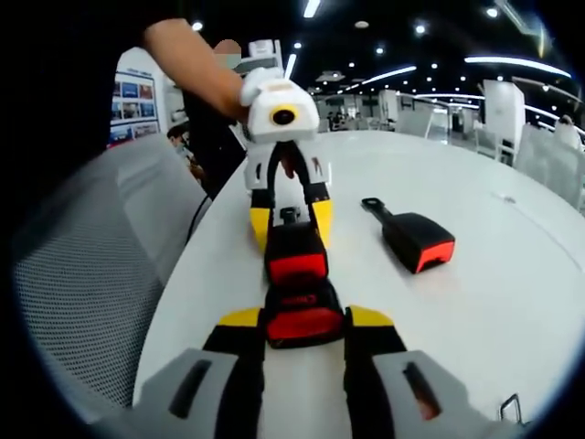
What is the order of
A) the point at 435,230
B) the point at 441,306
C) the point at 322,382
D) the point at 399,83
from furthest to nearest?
the point at 399,83 > the point at 435,230 > the point at 441,306 > the point at 322,382

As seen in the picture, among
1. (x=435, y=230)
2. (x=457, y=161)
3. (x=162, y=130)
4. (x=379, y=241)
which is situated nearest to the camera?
(x=435, y=230)

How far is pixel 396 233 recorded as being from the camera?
0.17 meters

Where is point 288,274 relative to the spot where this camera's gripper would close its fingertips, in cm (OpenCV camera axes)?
(-1.2, -2.3, 1.6)

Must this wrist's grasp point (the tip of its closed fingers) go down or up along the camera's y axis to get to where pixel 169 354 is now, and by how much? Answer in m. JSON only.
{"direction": "down", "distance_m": 0.041}

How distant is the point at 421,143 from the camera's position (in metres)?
0.81

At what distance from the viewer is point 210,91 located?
0.716 feet

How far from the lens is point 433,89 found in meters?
3.77

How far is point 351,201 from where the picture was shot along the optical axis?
0.936 feet

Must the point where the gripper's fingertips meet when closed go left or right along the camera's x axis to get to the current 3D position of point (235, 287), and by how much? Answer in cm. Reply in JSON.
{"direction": "left", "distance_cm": 6.2}

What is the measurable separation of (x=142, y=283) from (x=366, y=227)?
0.28m

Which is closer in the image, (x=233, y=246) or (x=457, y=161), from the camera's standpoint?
(x=233, y=246)

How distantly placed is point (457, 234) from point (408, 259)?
0.11m

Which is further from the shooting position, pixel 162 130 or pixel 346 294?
pixel 162 130

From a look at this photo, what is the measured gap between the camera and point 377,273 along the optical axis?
0.15 metres

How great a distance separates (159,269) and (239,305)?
0.14 meters

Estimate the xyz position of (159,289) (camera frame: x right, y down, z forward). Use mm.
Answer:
(-174, 82, 184)

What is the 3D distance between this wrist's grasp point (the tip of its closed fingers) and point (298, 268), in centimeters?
3.3

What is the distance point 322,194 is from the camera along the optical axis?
0.20 meters

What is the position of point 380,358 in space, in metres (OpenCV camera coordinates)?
(0.031, 0.052, 0.055)

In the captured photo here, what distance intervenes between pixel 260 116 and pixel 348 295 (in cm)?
18.1

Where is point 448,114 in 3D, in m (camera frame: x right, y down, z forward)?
(4.410, -3.221, 3.726)

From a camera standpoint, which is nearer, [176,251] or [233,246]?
[233,246]

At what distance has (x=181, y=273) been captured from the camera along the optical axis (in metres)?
0.18

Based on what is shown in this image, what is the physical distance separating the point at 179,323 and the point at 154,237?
0.469 feet

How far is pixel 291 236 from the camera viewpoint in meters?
0.17

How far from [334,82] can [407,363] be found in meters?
6.67
